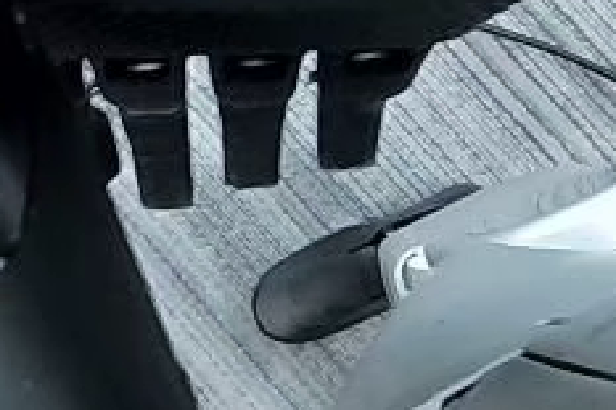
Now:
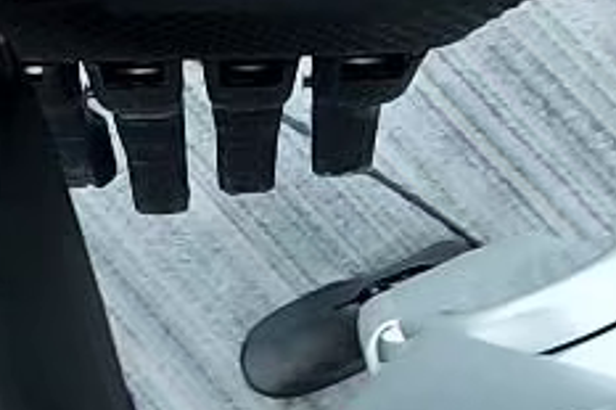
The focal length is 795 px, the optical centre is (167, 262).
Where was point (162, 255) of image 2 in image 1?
hidden
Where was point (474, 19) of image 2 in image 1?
on the gripper
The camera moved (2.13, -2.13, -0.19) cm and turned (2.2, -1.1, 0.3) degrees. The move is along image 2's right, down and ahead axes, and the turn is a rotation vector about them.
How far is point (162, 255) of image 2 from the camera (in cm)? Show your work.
Match in image 1: hidden, so can't triangulate
Depth ≈ 65.6 cm
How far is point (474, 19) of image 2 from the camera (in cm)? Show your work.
Match in image 1: it moves with the camera, so can't triangulate
Depth ≈ 7.4 cm
